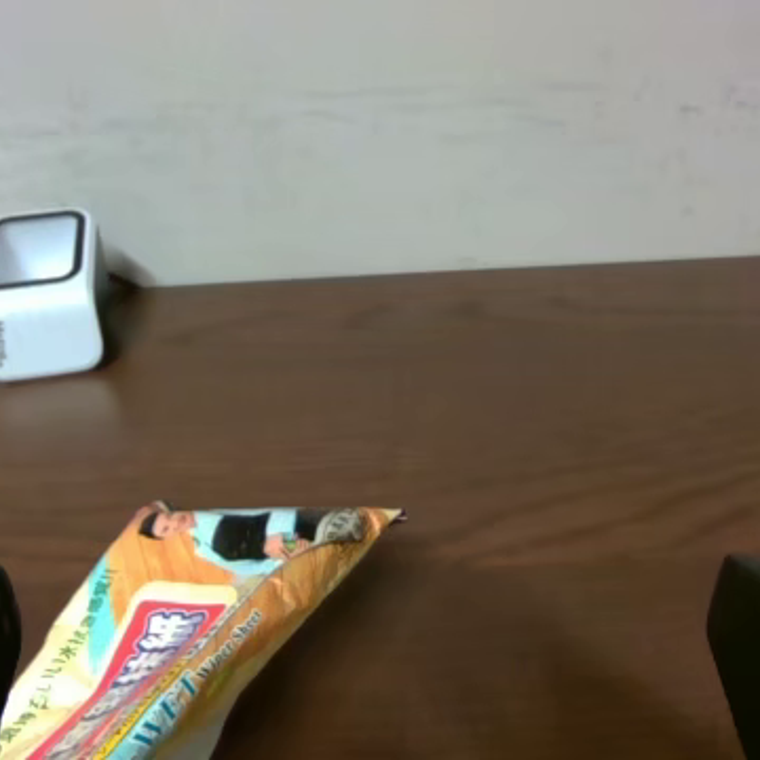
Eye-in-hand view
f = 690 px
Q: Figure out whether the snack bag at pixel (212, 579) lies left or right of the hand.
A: Left
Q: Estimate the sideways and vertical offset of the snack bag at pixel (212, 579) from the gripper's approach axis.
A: Left 53 millimeters / down 101 millimeters
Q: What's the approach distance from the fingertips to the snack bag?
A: About 126 millimeters
